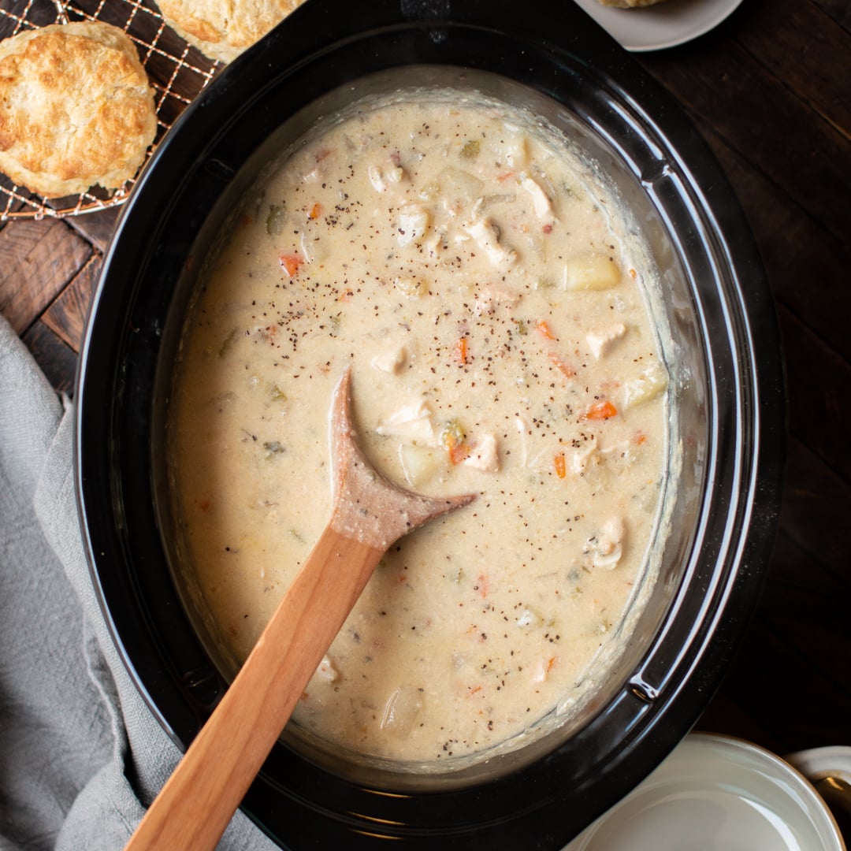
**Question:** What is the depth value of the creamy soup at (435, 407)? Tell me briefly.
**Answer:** 0.506 m, roughly.

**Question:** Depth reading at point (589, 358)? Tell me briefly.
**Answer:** Approximately 0.513 m.

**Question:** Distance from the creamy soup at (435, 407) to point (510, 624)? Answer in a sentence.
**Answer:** I get 0.091 m.

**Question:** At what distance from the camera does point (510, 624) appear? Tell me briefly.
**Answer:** 0.514 m from the camera.

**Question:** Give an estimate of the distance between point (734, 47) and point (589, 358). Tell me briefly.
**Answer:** approx 0.173 m

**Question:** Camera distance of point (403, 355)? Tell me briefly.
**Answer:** Approximately 0.503 m.

